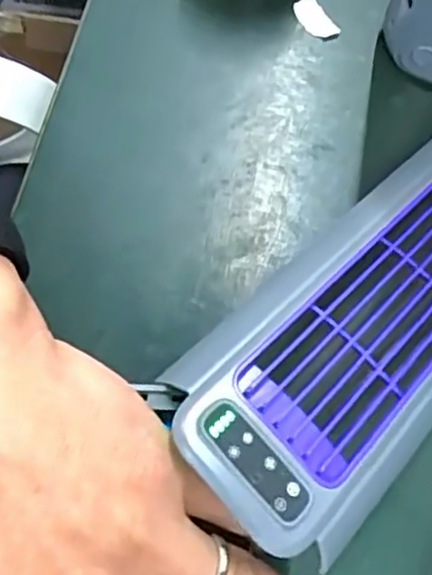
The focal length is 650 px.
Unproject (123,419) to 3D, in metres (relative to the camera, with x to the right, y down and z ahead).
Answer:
(-0.030, 0.041, 0.216)

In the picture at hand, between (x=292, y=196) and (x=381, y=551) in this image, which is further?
(x=292, y=196)

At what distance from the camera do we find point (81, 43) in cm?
37.7

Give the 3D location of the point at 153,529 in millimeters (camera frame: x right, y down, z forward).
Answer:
(-19, 72, 210)

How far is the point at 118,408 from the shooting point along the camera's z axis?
21.7cm

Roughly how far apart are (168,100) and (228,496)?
231 millimetres

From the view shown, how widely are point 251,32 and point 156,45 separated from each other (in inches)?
2.39

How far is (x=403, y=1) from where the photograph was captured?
13.82 inches

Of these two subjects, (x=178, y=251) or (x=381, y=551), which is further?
(x=178, y=251)

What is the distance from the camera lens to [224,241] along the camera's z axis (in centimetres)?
34.1

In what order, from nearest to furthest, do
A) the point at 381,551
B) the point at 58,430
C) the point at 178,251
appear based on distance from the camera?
the point at 58,430 < the point at 381,551 < the point at 178,251

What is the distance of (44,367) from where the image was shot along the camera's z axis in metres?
0.206

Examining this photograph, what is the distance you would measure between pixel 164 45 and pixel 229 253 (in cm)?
14.2

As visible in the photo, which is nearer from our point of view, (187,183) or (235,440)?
(235,440)

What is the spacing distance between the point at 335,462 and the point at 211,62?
24.9cm

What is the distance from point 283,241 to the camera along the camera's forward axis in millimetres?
345

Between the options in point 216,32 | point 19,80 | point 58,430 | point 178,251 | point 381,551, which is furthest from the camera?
point 19,80

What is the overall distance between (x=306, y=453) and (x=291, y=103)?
217 millimetres

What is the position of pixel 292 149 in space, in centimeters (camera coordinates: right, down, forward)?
(4.4, -7.9, 36.1)

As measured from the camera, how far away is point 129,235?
33.8cm

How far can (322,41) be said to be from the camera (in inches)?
15.26

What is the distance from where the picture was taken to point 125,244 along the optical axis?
0.337 meters

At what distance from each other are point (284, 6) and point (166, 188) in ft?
0.494
